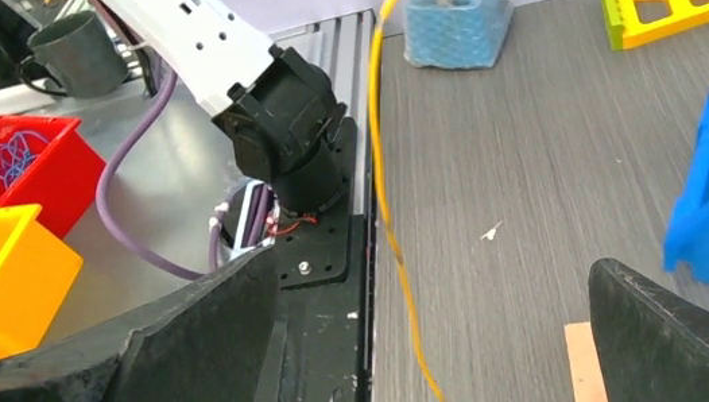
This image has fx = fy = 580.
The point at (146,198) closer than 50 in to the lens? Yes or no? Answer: Yes.
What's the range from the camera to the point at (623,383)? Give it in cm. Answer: Around 11.3 cm.
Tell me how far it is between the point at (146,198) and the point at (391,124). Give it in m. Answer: Roughly 0.275 m.
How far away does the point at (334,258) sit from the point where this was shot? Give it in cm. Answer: Somewhere near 50.2 cm.
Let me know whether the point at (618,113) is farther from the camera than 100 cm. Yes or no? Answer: No.
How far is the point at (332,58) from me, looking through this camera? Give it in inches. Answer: Its depth is about 28.1 in.
